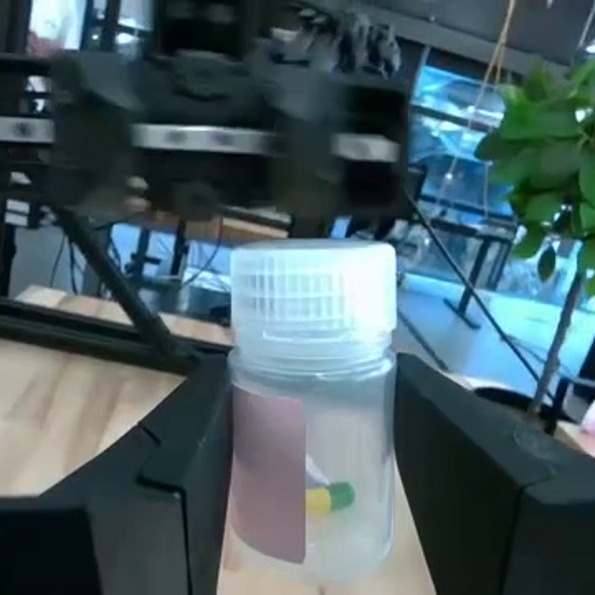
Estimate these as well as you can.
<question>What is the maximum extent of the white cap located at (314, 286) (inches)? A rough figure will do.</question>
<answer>~1in</answer>
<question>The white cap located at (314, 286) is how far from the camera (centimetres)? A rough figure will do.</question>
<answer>~9cm</answer>
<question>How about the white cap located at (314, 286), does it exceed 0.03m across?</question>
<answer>No</answer>
